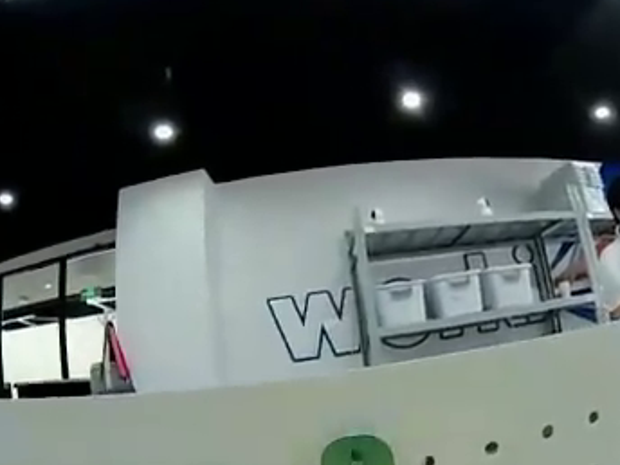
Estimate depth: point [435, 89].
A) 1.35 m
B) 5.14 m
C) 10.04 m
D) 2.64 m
D

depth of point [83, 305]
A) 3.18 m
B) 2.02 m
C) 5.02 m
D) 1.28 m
A

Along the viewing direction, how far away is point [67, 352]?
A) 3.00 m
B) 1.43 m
A

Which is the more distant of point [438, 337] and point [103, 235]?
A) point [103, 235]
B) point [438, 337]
A

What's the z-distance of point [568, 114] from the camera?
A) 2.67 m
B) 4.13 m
A

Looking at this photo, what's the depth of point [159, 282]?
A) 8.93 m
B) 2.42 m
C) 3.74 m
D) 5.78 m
B

